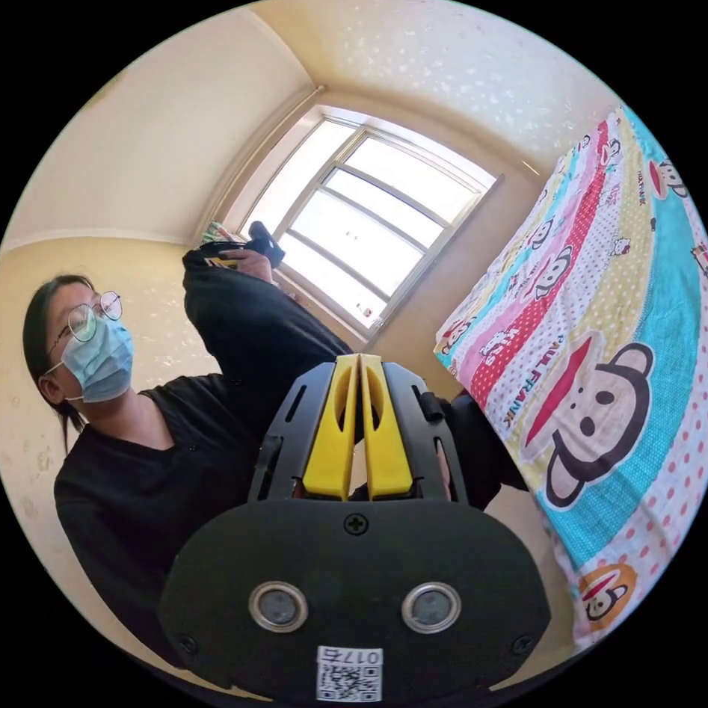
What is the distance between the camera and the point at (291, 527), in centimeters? 4.1
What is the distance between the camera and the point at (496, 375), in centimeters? 34.9
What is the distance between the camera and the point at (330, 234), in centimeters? 168.3
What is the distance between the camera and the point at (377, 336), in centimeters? 160.2
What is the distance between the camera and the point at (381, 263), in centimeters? 158.9
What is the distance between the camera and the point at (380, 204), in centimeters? 151.4
